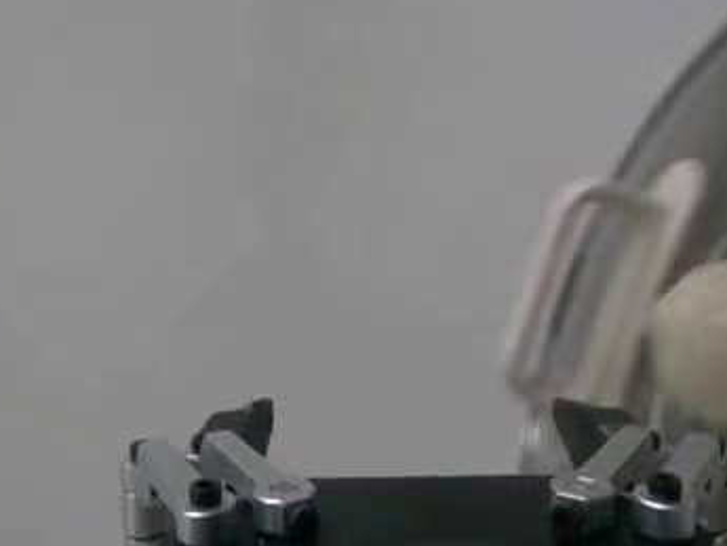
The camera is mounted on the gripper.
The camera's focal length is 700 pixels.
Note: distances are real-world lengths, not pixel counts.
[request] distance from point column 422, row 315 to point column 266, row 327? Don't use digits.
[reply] fourteen centimetres
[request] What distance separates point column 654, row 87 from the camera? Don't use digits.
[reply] sixty centimetres
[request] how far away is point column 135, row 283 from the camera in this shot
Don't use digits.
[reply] sixty centimetres
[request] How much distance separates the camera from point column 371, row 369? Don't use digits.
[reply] sixty-one centimetres
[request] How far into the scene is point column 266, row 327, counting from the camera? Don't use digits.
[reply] sixty-one centimetres
